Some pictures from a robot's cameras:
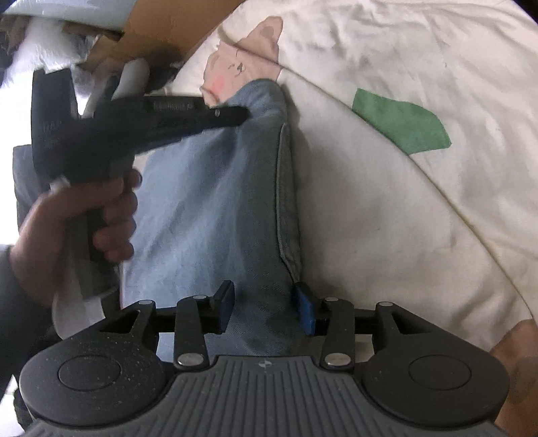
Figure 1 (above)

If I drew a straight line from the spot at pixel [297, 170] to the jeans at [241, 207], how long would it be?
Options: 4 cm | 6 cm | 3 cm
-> 6 cm
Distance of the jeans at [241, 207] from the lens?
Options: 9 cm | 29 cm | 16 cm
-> 16 cm
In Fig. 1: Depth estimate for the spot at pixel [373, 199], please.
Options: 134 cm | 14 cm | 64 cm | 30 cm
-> 14 cm
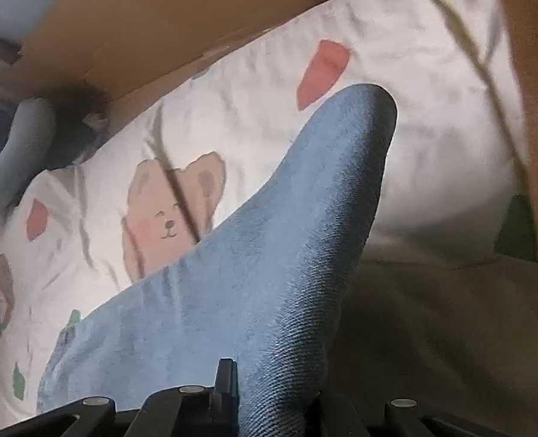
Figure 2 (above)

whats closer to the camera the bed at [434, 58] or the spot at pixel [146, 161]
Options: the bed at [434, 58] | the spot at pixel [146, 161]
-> the bed at [434, 58]
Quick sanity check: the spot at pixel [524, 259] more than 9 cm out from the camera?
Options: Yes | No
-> Yes
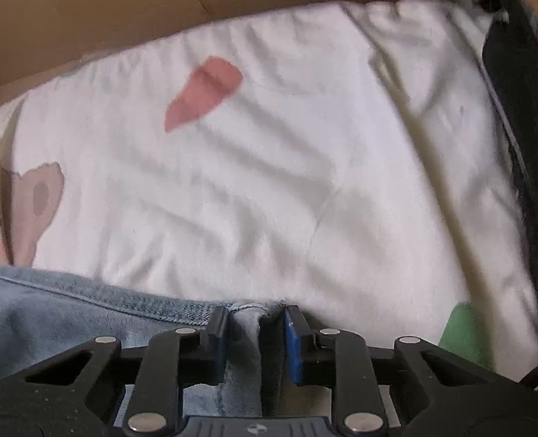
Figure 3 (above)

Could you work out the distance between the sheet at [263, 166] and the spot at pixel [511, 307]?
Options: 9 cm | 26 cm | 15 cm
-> 15 cm
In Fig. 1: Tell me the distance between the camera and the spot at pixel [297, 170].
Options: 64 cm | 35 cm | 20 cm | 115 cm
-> 20 cm
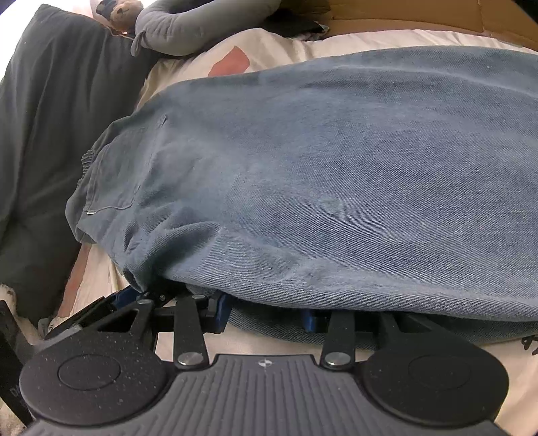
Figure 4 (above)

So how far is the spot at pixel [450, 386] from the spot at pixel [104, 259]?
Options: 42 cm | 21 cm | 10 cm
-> 42 cm
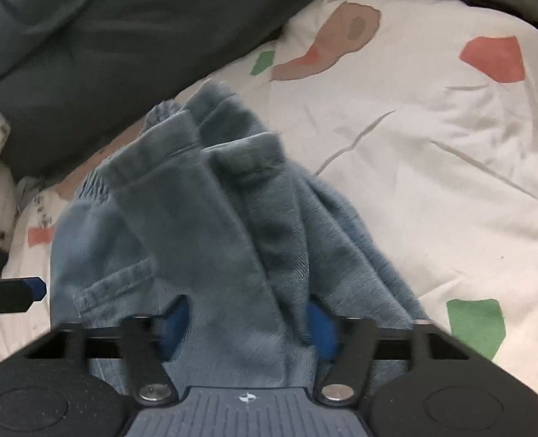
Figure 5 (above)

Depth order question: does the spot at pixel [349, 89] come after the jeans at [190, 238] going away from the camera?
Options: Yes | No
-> Yes
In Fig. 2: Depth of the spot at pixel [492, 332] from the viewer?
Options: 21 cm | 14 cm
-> 21 cm
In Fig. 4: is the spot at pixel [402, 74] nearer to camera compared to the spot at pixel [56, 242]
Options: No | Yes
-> Yes
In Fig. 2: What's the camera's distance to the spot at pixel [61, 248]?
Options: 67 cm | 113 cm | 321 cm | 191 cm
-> 67 cm
